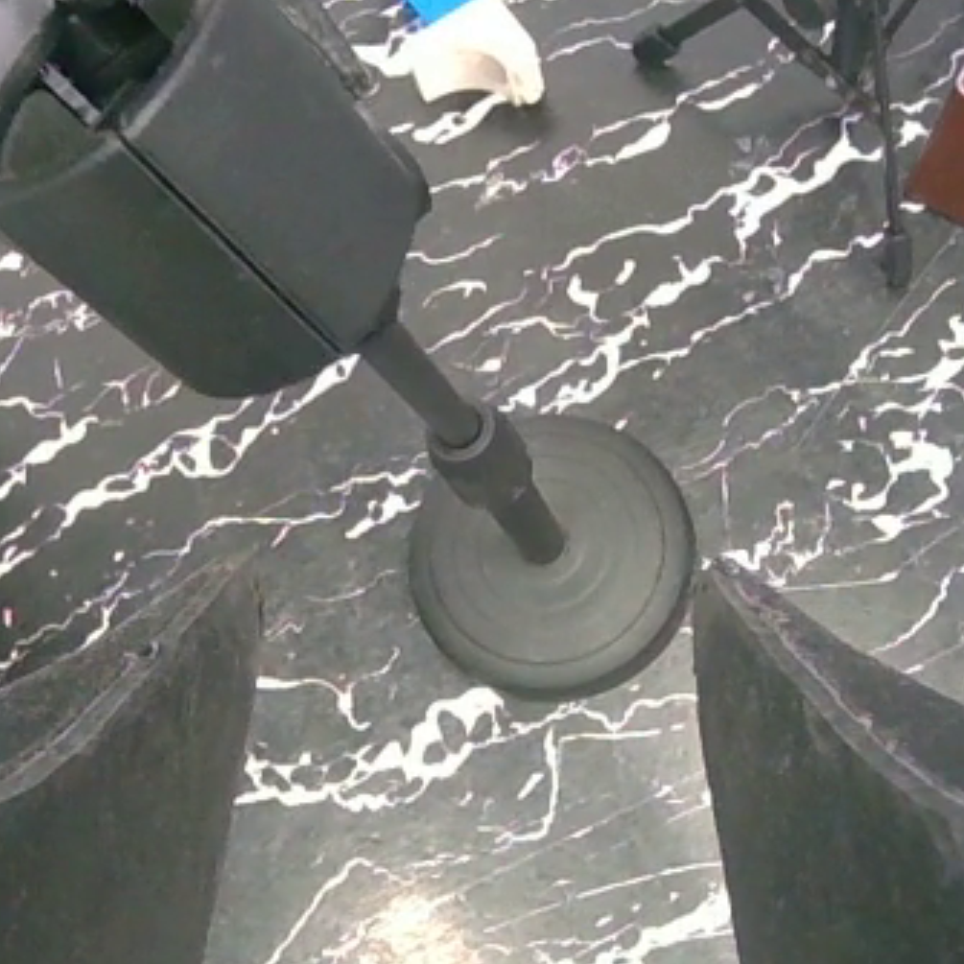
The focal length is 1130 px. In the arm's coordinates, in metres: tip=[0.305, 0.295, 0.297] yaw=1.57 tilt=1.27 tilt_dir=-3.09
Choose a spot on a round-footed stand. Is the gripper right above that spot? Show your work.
Round-footed stand: pixel (571, 625)
Where the gripper would land: (632, 790)
Error right in the image ≈ -0.020 m
Error up in the image ≈ 0.060 m
Image right, in the arm's axes = (cos(yaw), sin(yaw)) = (cos(1.57), sin(1.57)) = (0.001, 1.000)
Image up, in the arm's axes = (-sin(yaw), cos(yaw)) = (-1.000, 0.001)
Move = error right × image right + error up × image up = -0.020 × (0.001, 1.000) + 0.060 × (-1.000, 0.001) = (-0.060, -0.020) m
Goal = tip + move = (0.305, 0.295) + (-0.060, -0.020) = (0.245, 0.275) m
Length of the move = √((-0.060)² + (-0.020)²) = 0.063 m
Lined up (within 0.02 m)? 0.063 ≥ 0.02, so no
